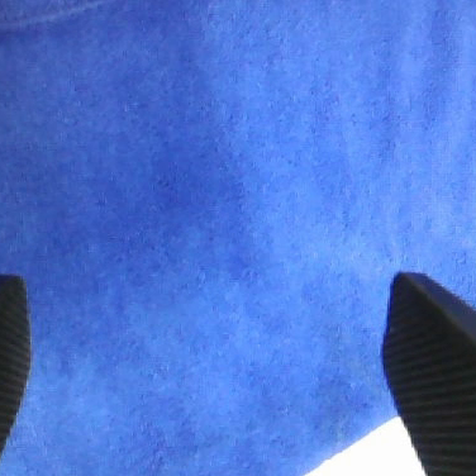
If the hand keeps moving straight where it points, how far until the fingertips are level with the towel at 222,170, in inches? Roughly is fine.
3
